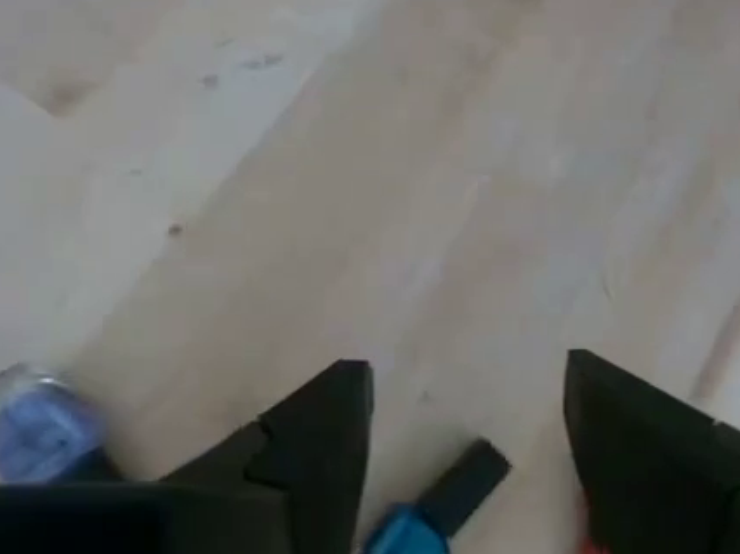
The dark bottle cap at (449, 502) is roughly 1.5 cm across.
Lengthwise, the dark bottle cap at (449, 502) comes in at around 3.3 cm.
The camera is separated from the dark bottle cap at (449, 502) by 18.2 cm.
